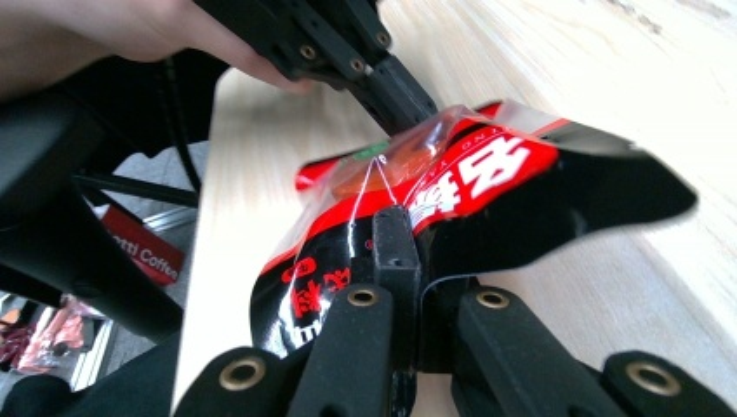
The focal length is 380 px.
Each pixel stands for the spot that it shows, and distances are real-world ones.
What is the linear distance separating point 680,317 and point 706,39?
14.2 centimetres

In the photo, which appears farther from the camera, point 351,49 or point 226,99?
point 226,99

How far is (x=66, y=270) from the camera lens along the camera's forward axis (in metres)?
0.29

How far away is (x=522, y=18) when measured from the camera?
0.23 metres

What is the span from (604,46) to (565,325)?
0.15 metres

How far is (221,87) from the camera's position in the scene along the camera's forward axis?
0.30m

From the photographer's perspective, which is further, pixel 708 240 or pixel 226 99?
pixel 226 99

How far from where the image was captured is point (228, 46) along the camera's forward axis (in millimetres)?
159

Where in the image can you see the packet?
(487,174)

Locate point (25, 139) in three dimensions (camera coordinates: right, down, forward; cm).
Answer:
(-17.7, -3.6, 19.4)

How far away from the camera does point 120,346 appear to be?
3.313 feet

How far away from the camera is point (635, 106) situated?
0.548 feet

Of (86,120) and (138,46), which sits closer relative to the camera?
(138,46)

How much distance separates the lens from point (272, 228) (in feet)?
0.64

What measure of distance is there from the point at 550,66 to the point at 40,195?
10.71 inches

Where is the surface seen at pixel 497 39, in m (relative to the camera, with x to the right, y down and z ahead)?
(0.078, -0.102, 0.227)

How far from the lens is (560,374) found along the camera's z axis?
51 mm

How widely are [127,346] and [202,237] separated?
1.04 meters
